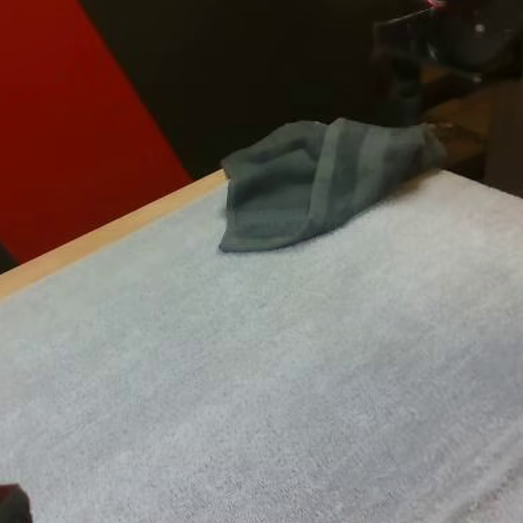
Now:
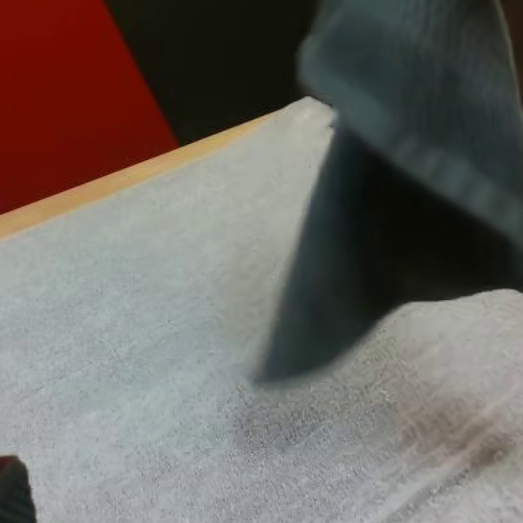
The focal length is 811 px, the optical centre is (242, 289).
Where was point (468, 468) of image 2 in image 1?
[505, 482]
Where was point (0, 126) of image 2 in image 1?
[16, 177]
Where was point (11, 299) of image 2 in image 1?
[36, 347]
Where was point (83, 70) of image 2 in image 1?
[93, 115]
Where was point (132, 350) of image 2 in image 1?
[158, 388]
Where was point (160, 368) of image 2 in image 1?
[187, 404]
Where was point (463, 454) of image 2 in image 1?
[499, 467]
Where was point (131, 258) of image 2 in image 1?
[151, 296]
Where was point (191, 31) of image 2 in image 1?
[195, 67]
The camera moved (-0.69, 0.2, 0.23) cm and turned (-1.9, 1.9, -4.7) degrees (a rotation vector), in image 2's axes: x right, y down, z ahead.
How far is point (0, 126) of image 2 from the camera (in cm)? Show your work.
In image 1: (16, 177)
Lens distortion: small
Without the rotation = (16, 177) rotated by (1.9, -1.9, 4.7) degrees = (-3, 129)
Disparity in x = -3 − 0 = -3 px, too small to triangulate
Estimated depth ≈ 116.2 cm
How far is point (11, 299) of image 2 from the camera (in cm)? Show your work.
In image 1: (36, 347)
Lens distortion: small
Without the rotation = (36, 347) rotated by (1.9, -1.9, 4.7) degrees = (4, 302)
Disparity in x = 4 − 11 = -7 px, too small to triangulate
Estimated depth ≈ 68.7 cm
